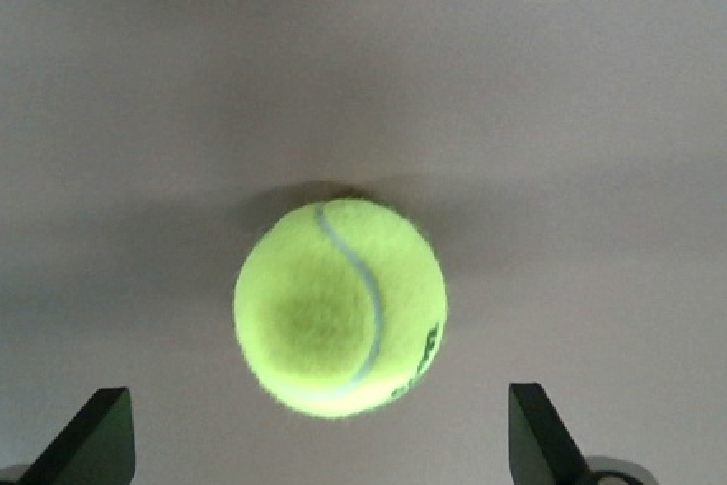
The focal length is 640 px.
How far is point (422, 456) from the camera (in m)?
0.271
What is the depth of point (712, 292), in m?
0.240
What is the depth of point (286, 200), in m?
0.222
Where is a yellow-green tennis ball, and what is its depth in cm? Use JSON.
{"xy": [338, 289], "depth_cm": 18.0}
